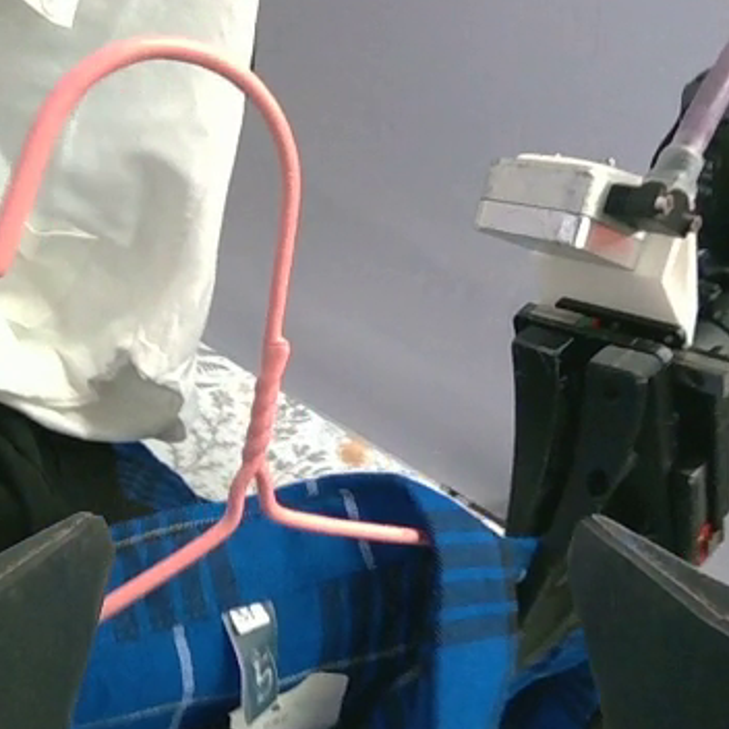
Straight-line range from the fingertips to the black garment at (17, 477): 33.3 centimeters.
